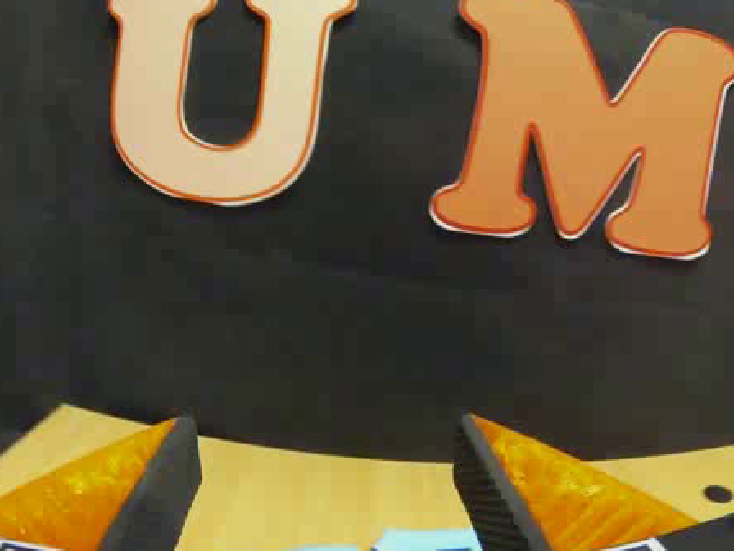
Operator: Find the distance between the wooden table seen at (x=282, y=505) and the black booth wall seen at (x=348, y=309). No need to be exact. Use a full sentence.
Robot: The wooden table seen at (x=282, y=505) and the black booth wall seen at (x=348, y=309) sit about 294 millimeters from each other.
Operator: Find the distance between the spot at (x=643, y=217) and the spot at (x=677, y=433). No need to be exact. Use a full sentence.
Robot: The spot at (x=643, y=217) and the spot at (x=677, y=433) sit about 370 millimeters from each other.
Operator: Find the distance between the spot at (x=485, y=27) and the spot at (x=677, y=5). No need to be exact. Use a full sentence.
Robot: The spot at (x=485, y=27) and the spot at (x=677, y=5) sit about 228 millimeters from each other.
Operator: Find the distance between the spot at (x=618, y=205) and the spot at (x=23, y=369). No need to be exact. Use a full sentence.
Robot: The spot at (x=618, y=205) and the spot at (x=23, y=369) sit about 831 millimeters from each other.
